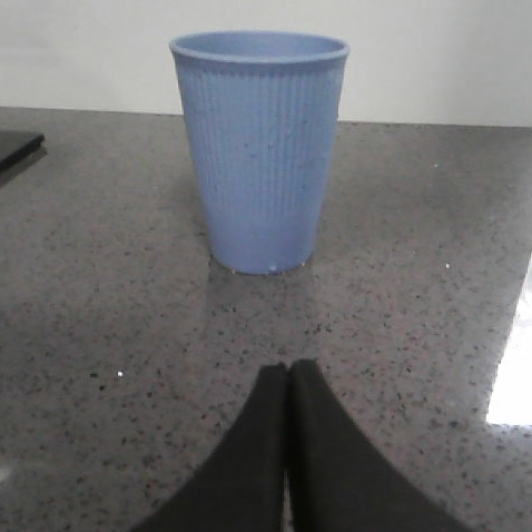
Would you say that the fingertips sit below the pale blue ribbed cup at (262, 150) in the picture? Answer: yes
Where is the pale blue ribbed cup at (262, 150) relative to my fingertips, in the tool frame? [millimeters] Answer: left: 11 millimeters / up: 30 millimeters / forward: 142 millimeters
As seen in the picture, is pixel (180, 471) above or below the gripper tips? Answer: below
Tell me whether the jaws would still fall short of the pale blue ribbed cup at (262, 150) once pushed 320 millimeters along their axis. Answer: no
